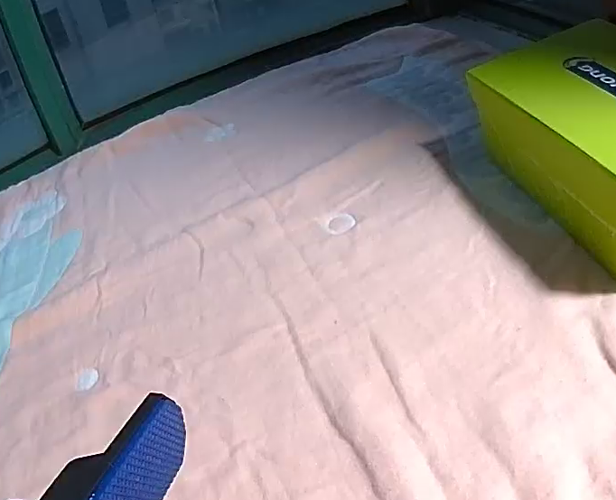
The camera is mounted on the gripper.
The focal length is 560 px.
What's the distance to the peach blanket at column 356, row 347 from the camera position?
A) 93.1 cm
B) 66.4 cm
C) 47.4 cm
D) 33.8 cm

D

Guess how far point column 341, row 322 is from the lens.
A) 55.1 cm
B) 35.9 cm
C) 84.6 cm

B

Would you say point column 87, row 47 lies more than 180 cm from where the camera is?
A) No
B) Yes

A

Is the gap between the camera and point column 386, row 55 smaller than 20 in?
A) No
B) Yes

A

